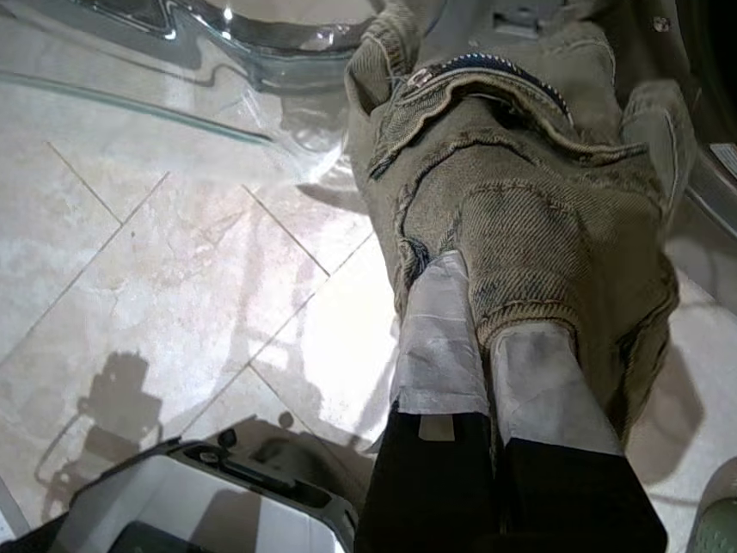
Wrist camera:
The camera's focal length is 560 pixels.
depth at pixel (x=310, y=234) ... 0.916m
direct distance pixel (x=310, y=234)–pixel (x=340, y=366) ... 0.218m
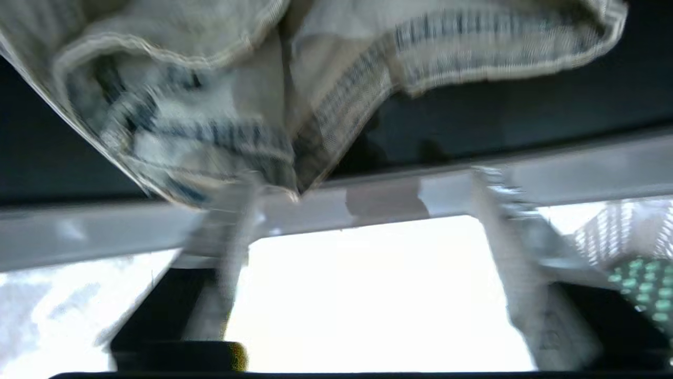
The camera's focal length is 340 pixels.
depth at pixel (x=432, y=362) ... 0.538m
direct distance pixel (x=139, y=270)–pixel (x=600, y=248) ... 0.736m
